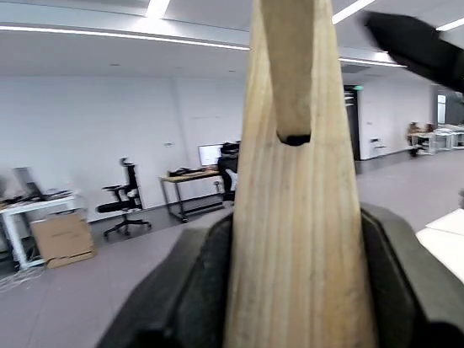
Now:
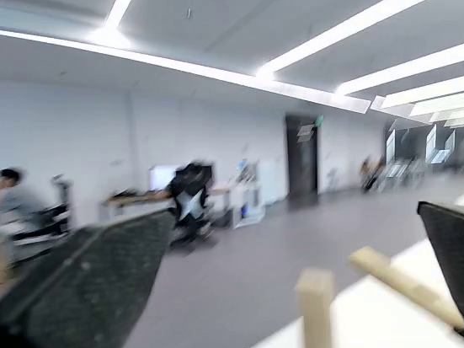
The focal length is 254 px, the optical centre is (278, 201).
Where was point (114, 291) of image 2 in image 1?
on the gripper
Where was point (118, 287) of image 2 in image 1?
on the gripper
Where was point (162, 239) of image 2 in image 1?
on the gripper
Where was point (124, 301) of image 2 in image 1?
on the gripper
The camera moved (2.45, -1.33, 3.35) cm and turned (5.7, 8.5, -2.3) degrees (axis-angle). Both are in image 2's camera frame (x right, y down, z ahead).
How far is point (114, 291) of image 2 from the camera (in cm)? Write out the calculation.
Match in image 1: it moves with the camera, so can't triangulate
Depth ≈ 6.3 cm
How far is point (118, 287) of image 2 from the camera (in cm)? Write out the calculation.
Match in image 1: it moves with the camera, so can't triangulate
Depth ≈ 6.3 cm
